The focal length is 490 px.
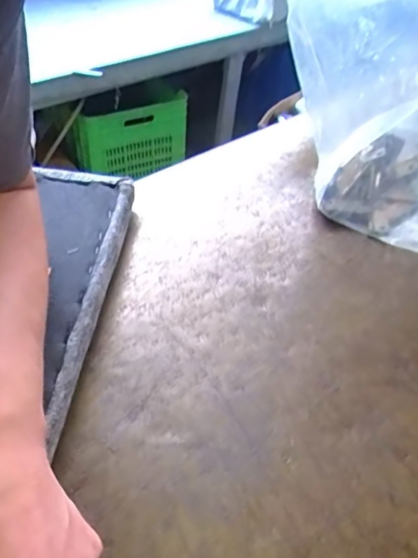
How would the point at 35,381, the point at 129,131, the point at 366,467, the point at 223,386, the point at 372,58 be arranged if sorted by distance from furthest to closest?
the point at 129,131 → the point at 372,58 → the point at 223,386 → the point at 366,467 → the point at 35,381

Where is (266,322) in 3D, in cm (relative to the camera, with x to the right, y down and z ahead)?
(5.0, 3.8, 42.6)

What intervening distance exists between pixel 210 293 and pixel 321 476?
0.615 ft

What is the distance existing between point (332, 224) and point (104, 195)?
0.793ft

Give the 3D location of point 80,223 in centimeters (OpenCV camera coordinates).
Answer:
(-12.1, -5.1, 45.6)

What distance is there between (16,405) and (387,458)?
252 millimetres

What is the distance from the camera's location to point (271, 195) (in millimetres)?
570

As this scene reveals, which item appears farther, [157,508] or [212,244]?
[212,244]

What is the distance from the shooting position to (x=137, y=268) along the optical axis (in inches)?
18.52

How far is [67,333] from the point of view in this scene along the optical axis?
0.365 metres

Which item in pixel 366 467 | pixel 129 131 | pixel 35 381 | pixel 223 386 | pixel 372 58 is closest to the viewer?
pixel 35 381

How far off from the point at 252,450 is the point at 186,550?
0.261ft

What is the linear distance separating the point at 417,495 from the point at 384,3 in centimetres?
41.7

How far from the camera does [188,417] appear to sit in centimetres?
35.4

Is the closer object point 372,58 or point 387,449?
point 387,449

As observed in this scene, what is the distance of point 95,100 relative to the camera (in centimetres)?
158.0

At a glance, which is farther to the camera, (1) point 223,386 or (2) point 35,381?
(1) point 223,386

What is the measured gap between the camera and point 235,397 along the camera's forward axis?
369 mm

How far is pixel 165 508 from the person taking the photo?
305mm

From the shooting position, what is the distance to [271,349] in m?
0.405

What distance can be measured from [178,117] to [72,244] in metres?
1.465

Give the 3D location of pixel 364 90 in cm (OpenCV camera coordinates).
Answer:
(15.0, -18.1, 49.4)

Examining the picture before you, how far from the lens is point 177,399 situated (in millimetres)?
366
